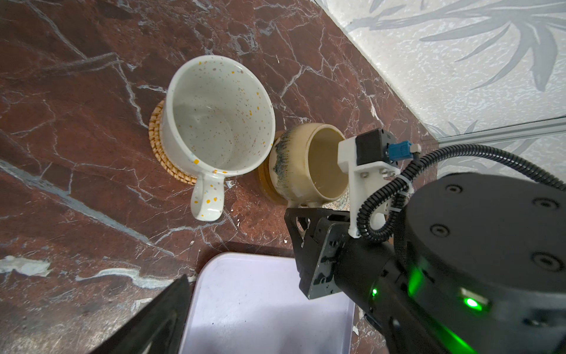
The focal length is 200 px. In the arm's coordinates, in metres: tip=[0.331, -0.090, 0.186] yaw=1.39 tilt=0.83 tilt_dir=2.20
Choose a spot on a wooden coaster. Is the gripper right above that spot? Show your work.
Wooden coaster: pixel (266, 187)
Going straight down, the gripper lands at: (192, 234)
Error right in the image ≈ 0.093 m
Error up in the image ≈ 0.054 m
Image right, in the arm's axes = (cos(yaw), sin(yaw)) = (cos(1.39), sin(1.39)) = (0.180, 0.984)
Image up, in the arm's axes = (-sin(yaw), cos(yaw)) = (-0.984, 0.180)
Move = error right * image right + error up * image up = 0.093 * (0.180, 0.984) + 0.054 * (-0.984, 0.180) = (-0.036, 0.101) m
Target = tip + move = (0.331, -0.090) + (-0.036, 0.101) = (0.295, 0.011) m
Distance to move = sqrt((-0.036)^2 + 0.101^2) = 0.107 m
Lined up (within 0.02 m)? 0.107 >= 0.02, so no
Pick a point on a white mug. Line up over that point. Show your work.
White mug: pixel (217, 116)
Going straight down, the gripper lands at: (192, 234)
Error right in the image ≈ 0.020 m
Error up in the image ≈ 0.132 m
Image right, in the arm's axes = (cos(yaw), sin(yaw)) = (cos(1.39), sin(1.39)) = (0.180, 0.984)
Image up, in the arm's axes = (-sin(yaw), cos(yaw)) = (-0.984, 0.180)
Move = error right * image right + error up * image up = 0.020 * (0.180, 0.984) + 0.132 * (-0.984, 0.180) = (-0.126, 0.043) m
Target = tip + move = (0.331, -0.090) + (-0.126, 0.043) = (0.205, -0.047) m
Distance to move = sqrt((-0.126)^2 + 0.043^2) = 0.133 m
Lined up before moving (within 0.02 m)? 0.133 >= 0.02, so no
